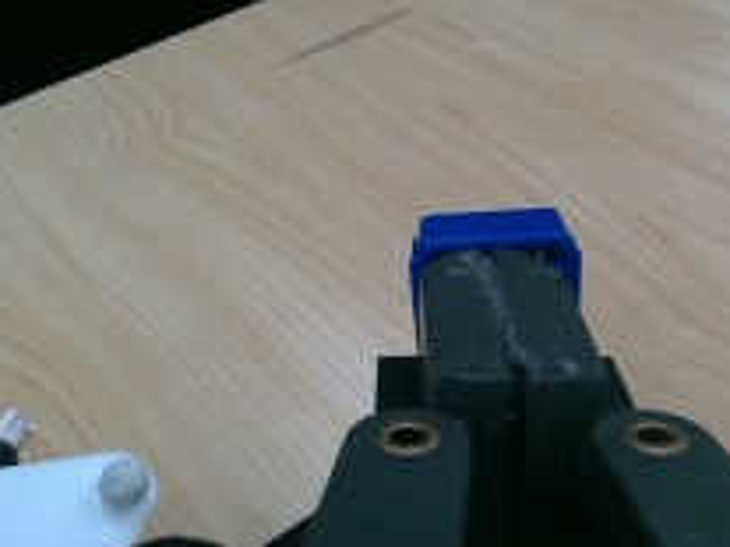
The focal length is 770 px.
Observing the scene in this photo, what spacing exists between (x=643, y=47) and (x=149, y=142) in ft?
0.824

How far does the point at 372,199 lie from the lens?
12.75 inches

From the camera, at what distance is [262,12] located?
0.457m

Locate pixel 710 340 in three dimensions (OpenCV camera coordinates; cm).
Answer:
(11.7, 2.3, 25.1)

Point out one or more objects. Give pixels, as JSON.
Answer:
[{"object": "lid", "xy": [495, 234]}]

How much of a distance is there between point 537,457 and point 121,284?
0.828 ft

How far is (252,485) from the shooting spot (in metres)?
0.234

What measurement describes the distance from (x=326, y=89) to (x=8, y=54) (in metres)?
0.415

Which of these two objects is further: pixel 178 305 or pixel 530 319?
pixel 178 305

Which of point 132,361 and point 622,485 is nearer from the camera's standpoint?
point 622,485

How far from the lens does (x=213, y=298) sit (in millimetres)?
293

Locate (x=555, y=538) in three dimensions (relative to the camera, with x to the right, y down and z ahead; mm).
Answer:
(20, 28, 79)

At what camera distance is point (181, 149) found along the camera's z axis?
36.4cm

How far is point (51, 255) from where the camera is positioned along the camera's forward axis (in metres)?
0.321

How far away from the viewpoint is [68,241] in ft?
1.070

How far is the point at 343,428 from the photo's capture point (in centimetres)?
24.5

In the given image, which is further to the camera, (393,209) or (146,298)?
(393,209)

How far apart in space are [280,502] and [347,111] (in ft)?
0.676
